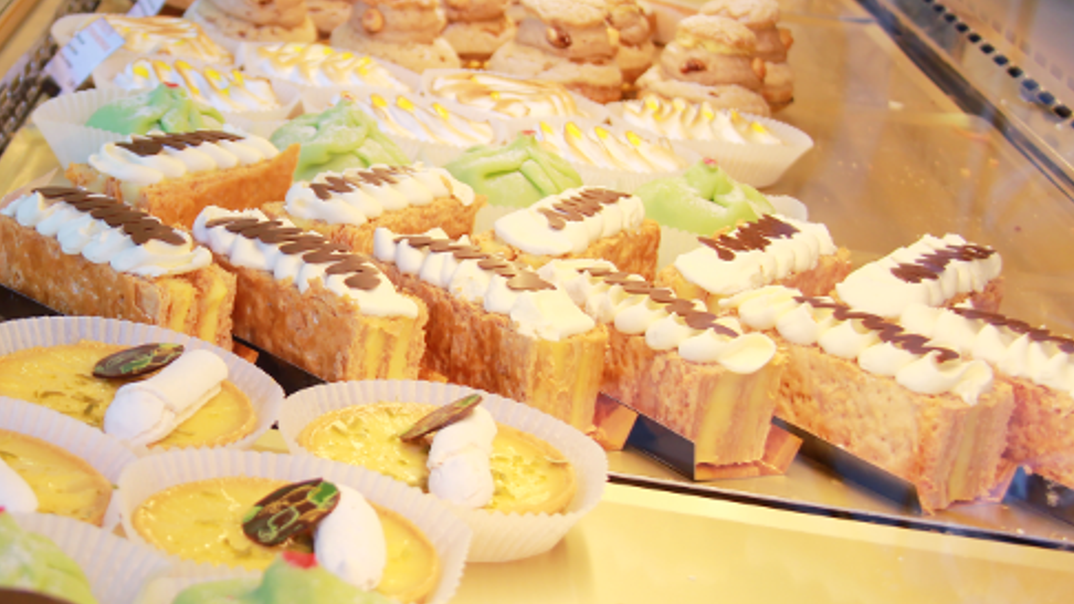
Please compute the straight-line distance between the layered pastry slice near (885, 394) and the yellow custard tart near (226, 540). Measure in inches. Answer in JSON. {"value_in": 9.0}
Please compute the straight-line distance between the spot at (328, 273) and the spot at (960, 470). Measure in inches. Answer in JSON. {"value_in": 8.3}
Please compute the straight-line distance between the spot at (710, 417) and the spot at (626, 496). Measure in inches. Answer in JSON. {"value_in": 1.7}
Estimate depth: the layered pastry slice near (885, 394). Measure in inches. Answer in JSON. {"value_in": 25.7}
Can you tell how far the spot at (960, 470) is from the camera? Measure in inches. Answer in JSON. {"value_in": 25.2}
